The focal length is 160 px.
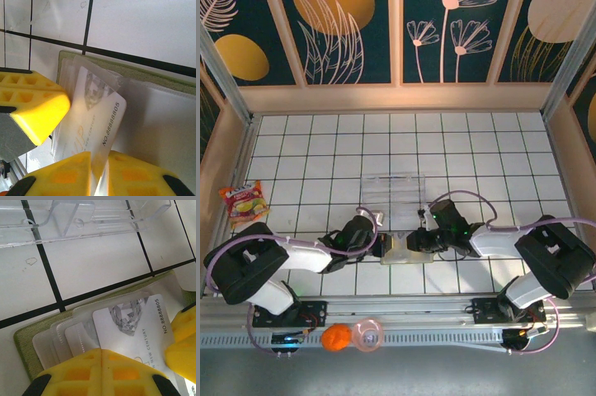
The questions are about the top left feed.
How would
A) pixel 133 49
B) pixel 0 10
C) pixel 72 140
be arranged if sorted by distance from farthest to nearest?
pixel 0 10, pixel 72 140, pixel 133 49

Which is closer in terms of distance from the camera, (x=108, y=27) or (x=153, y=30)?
(x=153, y=30)

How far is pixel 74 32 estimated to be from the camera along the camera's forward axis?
5.06 inches

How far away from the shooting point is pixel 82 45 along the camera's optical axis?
0.12 m

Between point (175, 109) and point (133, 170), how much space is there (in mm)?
36

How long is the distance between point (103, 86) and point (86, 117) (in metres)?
0.03

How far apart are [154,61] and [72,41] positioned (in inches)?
2.92

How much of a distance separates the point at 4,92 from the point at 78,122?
0.05 metres

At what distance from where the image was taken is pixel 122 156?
8.0cm

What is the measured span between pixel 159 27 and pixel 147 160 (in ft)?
0.23

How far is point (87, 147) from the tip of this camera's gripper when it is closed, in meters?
0.01

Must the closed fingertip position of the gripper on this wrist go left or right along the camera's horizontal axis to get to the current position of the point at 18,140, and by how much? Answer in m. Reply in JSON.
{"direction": "left", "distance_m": 0.054}

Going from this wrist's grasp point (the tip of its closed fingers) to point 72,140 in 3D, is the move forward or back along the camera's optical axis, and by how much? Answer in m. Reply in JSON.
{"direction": "forward", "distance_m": 0.034}

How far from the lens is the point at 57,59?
15.0 cm

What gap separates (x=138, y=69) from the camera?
9.1 centimetres

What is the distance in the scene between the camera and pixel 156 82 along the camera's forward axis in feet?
0.28

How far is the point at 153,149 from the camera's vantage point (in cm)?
8.8

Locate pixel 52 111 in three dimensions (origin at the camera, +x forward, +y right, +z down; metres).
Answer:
(0.111, -0.031, 0.009)

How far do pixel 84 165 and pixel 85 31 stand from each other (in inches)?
3.65

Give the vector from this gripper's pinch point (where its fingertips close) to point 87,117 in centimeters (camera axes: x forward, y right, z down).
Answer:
(1.4, -0.7, -2.3)

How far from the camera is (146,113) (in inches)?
3.54

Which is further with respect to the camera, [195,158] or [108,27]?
[108,27]

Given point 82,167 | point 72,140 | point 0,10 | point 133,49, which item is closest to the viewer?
point 82,167

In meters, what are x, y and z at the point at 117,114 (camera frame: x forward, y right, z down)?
(0.083, 0.010, 0.008)

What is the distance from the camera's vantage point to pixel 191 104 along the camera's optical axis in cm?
7.4

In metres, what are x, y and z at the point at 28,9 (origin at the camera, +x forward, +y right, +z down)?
(0.183, -0.081, -0.101)
